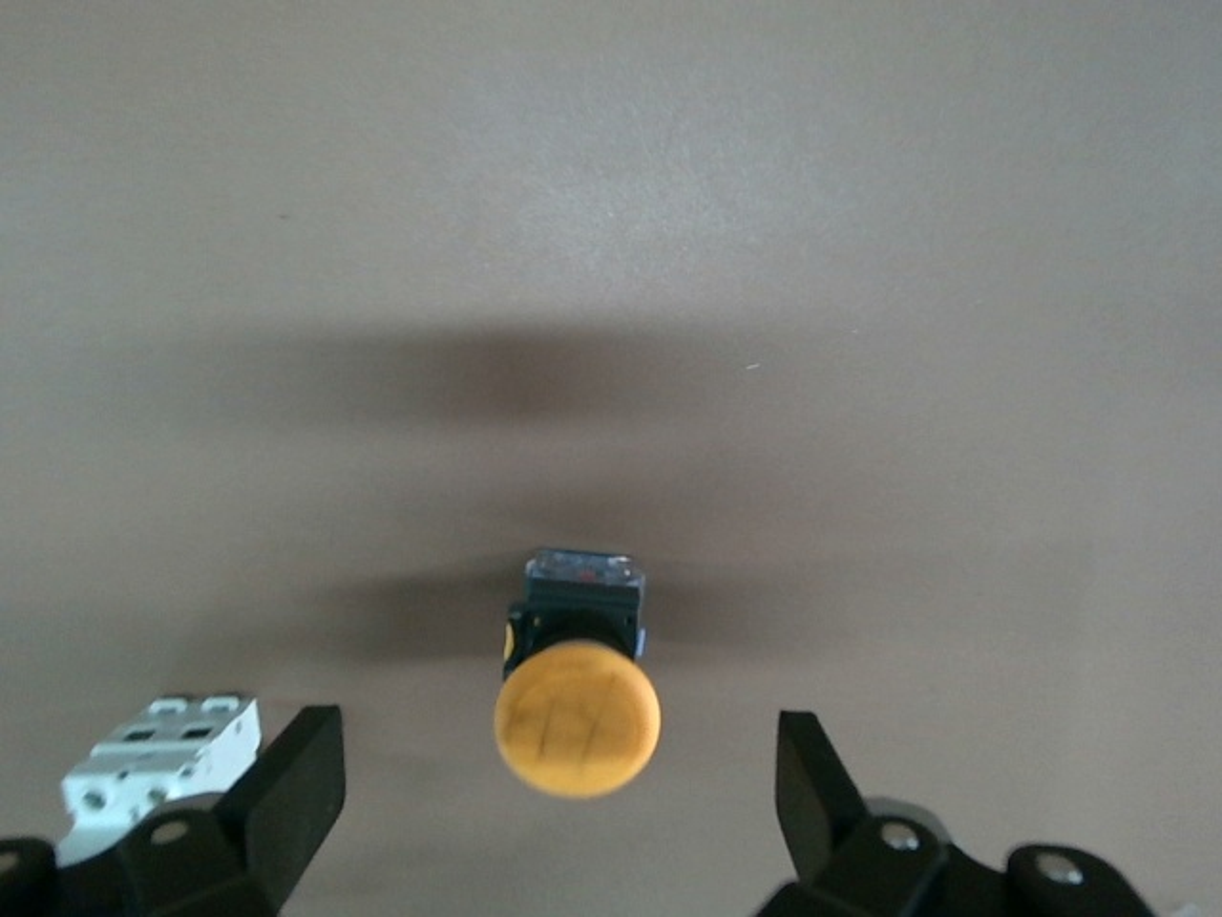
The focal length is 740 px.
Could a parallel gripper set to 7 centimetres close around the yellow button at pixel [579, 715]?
Yes.

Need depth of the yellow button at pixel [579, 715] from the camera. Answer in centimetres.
16.8

